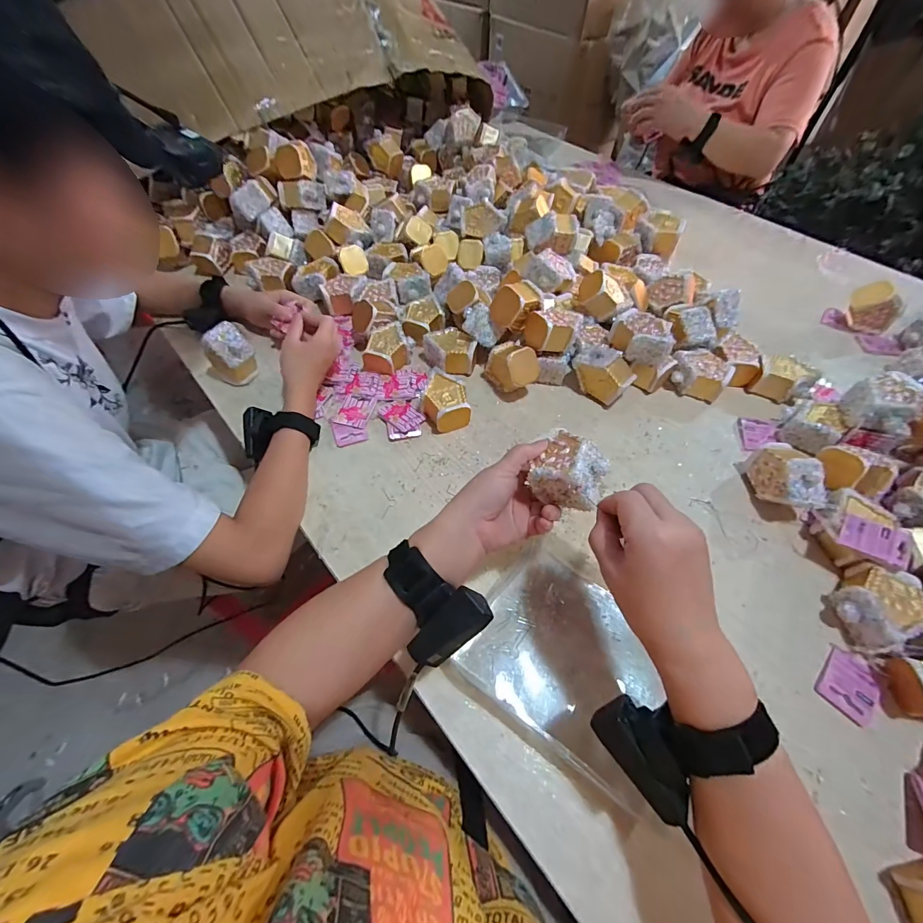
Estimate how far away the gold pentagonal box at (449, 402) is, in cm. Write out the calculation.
Opposite edges: (441, 373), (441, 434)
Actual span: about 8.7 cm
Span in the image = 434 - 373 = 61 px
Focal length: about 400 px
Depth = focal length * actual span / span in the image = 400 * 8.7 / 61 = 57.0 cm
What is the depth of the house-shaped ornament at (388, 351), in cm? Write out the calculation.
Opposite edges: (391, 322), (391, 374)
Actual span: about 8.2 cm
Span in the image = 374 - 322 = 52 px
Depth = focal length * actual span / span in the image = 400 * 8.2 / 52 = 63.1 cm
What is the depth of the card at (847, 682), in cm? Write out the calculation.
Opposite edges: (819, 673), (879, 704)
Actual span: about 6.8 cm
Span in the image = sqrt((879 - 819)^2 + (704 - 673)^2) = 68 px
Depth = focal length * actual span / span in the image = 400 * 6.8 / 68 = 40.0 cm
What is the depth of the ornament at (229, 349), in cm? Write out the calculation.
Opposite edges: (221, 322), (240, 386)
Actual span: about 10.1 cm
Span in the image = sqrt((240 - 221)^2 + (386 - 322)^2) = 67 px
Depth = focal length * actual span / span in the image = 400 * 10.1 / 67 = 60.3 cm
